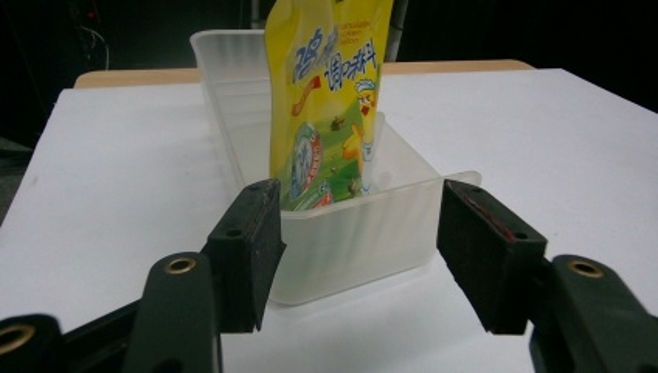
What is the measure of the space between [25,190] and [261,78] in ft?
0.657

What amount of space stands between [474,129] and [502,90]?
0.158 metres

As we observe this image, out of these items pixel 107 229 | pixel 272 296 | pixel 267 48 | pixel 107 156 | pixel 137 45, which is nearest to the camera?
pixel 267 48

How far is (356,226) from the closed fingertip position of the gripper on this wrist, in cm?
5.5

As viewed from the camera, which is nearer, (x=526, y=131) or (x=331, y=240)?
(x=331, y=240)

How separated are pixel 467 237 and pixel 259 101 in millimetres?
247

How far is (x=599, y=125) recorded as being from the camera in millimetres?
460

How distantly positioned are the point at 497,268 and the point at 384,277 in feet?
0.519

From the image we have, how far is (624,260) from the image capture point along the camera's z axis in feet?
0.886

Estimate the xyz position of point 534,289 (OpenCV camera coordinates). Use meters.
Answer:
(0.043, 0.021, 0.070)

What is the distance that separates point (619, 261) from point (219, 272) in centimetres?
32.5

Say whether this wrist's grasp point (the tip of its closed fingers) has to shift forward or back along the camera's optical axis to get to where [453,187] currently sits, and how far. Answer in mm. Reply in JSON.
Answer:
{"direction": "back", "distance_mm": 19}

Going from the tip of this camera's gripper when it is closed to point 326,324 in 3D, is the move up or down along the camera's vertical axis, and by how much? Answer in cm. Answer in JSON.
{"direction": "down", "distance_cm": 7.4}

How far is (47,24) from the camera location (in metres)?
1.098

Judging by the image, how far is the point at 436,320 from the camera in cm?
21.1

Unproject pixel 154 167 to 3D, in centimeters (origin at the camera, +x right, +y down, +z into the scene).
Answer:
(-15.0, -1.7, 28.9)

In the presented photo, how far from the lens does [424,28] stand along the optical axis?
65.73 inches

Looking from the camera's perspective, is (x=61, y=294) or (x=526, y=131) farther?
(x=526, y=131)

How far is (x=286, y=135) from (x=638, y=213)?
361mm

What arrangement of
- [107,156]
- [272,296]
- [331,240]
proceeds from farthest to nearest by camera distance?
1. [107,156]
2. [272,296]
3. [331,240]

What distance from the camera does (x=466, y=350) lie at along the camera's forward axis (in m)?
0.198

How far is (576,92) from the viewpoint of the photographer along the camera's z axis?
1.794 feet

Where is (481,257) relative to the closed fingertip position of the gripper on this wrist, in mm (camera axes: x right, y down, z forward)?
(26, 9, -34)

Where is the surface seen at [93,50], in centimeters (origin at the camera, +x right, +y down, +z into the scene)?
(-106.7, -61.7, 151.4)

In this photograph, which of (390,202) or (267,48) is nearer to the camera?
(267,48)

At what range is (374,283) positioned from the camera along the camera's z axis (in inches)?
8.87

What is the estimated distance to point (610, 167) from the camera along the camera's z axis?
0.377m
